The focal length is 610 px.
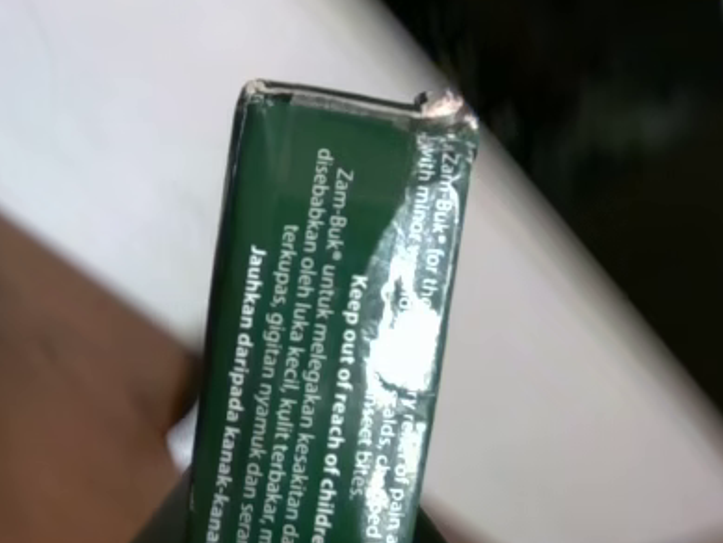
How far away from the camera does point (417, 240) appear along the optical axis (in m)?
0.069

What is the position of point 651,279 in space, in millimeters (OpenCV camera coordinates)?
(385, 12, 872)

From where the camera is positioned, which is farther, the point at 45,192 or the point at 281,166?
the point at 45,192

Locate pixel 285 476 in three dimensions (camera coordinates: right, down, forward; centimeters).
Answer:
(-0.9, 2.3, 6.6)

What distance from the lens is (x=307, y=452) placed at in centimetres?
6.7

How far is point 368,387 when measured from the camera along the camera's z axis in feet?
0.224

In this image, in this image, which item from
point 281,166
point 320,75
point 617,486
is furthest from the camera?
point 617,486

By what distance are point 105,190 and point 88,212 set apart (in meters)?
0.034

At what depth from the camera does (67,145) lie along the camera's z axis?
1.694 feet

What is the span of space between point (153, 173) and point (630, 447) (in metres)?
0.747

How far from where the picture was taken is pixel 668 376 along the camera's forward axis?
797mm

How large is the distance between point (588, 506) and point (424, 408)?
105.7 centimetres

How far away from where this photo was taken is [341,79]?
0.502m

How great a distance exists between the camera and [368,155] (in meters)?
0.068

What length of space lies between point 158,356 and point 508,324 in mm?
390

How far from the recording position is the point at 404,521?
0.068 metres

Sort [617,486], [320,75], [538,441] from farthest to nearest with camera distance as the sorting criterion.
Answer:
[617,486] → [538,441] → [320,75]

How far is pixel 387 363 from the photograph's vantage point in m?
0.069

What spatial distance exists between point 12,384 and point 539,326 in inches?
21.68

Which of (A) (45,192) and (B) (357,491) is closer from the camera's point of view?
(B) (357,491)

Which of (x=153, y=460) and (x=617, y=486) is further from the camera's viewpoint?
(x=617, y=486)

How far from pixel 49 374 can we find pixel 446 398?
19.40 inches

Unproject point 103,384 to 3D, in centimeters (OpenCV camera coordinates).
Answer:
(-24.1, 10.5, 53.5)
